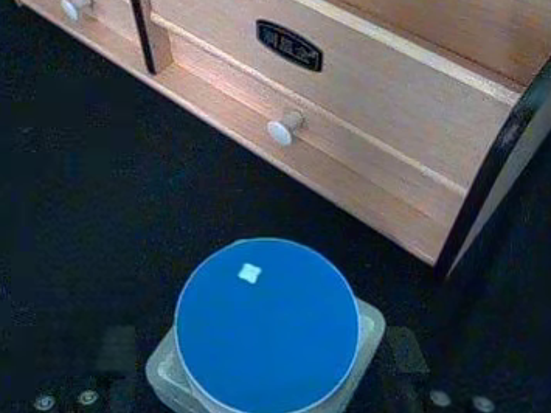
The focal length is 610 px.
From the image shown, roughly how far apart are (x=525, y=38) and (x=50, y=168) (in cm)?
20.7

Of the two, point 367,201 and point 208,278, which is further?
point 367,201

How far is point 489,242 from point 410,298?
0.136ft

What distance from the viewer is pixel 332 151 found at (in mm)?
262

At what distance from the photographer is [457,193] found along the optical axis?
0.716 feet

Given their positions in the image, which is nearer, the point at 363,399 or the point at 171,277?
the point at 363,399

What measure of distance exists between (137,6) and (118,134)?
62 mm

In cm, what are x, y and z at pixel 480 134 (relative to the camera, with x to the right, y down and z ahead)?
(6.3, -2.3, 19.3)

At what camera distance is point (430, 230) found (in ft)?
0.812

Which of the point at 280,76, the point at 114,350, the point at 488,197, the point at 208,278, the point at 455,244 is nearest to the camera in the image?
the point at 114,350

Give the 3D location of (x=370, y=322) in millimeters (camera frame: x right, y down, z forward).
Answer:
(30, 37, 201)

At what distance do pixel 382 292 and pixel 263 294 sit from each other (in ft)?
0.281

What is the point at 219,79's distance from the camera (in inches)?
11.05

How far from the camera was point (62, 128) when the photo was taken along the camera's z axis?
0.947 ft

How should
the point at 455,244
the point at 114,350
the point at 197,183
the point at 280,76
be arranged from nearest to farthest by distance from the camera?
the point at 114,350 < the point at 455,244 < the point at 280,76 < the point at 197,183

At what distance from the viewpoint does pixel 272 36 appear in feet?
0.729

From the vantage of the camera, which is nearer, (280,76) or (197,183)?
(280,76)

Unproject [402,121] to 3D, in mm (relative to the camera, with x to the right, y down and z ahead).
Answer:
(43, -29, 212)

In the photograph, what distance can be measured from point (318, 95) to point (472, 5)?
6.6cm

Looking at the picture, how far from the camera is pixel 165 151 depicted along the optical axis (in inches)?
11.06

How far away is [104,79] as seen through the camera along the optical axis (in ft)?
1.001

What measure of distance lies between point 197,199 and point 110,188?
4.0 centimetres

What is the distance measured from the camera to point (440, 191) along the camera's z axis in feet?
0.752
